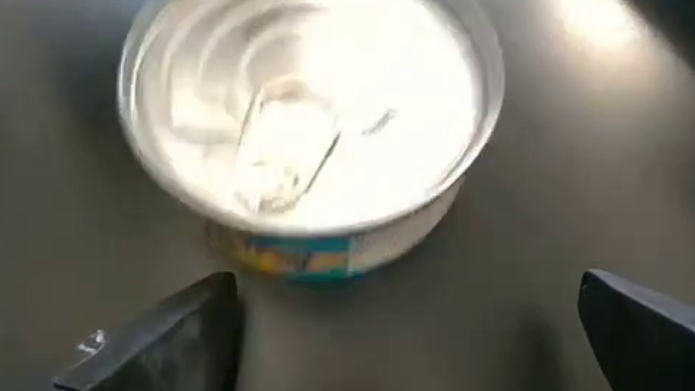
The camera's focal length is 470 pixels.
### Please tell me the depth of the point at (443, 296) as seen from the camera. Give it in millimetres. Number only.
117

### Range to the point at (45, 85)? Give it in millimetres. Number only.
148

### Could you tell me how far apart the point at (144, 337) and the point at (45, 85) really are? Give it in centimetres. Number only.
11.0

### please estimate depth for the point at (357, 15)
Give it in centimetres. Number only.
11.5

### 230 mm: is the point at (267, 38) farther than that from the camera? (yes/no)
no

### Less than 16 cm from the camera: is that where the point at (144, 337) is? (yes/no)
yes

